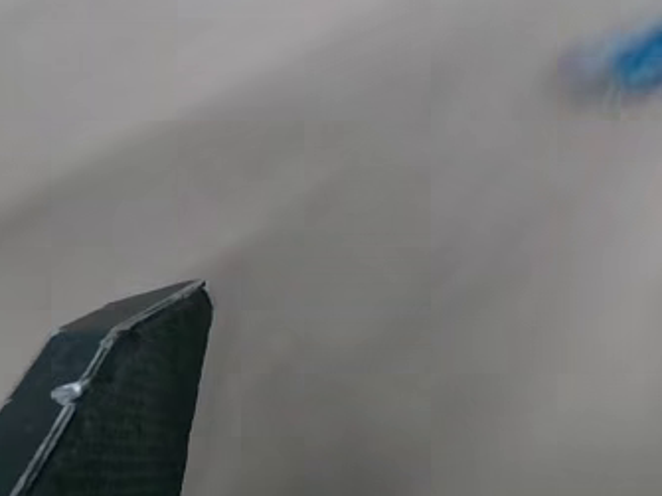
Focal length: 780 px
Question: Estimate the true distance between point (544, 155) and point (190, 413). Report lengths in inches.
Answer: 2.9 inches

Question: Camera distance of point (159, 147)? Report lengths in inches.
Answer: 5.6 inches

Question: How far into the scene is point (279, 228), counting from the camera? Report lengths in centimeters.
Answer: 12.8 centimeters

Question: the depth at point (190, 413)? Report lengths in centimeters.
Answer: 9.1 centimeters

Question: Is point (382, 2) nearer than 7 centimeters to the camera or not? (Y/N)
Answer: N

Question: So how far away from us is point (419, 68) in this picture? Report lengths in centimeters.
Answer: 14.8 centimeters

